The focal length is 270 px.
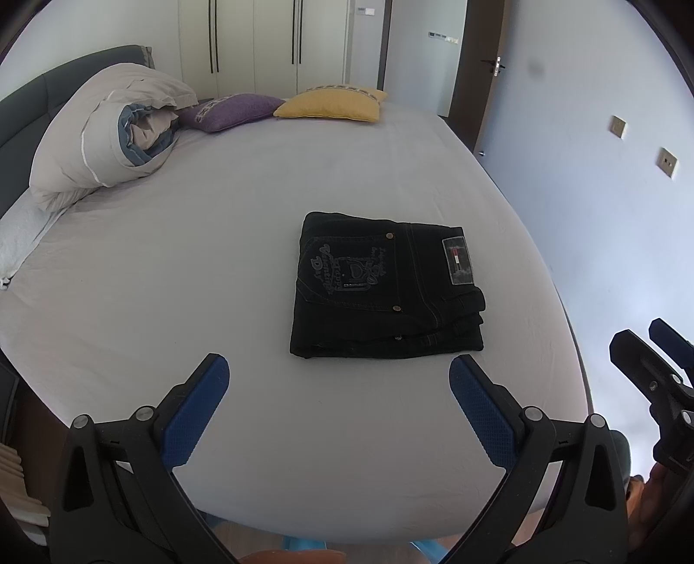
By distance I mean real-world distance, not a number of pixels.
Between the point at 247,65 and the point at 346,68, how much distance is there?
958mm

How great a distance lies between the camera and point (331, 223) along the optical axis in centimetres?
46.7

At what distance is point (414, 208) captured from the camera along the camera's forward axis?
22.32 inches

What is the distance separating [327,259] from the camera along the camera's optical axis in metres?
0.417

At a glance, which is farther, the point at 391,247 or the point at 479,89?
the point at 479,89

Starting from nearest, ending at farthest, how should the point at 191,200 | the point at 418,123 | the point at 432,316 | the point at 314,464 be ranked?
the point at 314,464 → the point at 432,316 → the point at 191,200 → the point at 418,123

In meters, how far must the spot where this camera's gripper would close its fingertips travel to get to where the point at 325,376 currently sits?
0.206

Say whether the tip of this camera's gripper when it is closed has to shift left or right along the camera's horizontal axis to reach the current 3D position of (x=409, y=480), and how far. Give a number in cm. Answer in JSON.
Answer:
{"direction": "right", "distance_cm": 7.5}

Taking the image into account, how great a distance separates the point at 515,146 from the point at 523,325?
200.2cm

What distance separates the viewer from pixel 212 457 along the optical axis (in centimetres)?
23.5

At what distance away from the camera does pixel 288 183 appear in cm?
59.3

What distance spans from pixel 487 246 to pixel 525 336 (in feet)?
0.710

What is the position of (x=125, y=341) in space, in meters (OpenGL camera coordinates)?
(-0.334, -0.088, -0.304)

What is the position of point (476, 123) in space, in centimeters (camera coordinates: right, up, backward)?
(127.7, 154.0, -203.2)

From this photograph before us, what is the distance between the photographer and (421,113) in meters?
1.212

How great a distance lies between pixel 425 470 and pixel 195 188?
2.384 feet

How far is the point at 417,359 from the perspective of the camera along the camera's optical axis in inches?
13.57

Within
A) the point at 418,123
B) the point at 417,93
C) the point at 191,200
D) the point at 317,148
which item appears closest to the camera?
the point at 191,200

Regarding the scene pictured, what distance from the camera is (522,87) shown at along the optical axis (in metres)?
1.344

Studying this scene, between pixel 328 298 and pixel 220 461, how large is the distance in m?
0.256

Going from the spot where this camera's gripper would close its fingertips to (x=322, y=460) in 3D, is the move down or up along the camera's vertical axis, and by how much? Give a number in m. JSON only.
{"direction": "down", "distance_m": 0.161}

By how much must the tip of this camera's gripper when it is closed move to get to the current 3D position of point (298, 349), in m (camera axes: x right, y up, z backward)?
(-0.057, -0.048, -0.201)

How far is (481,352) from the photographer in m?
0.355

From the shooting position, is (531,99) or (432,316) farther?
(531,99)

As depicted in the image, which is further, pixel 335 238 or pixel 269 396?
pixel 335 238

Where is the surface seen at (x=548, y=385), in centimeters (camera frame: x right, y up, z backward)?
(32.7, -16.3, -31.5)

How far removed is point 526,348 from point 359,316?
0.940 ft
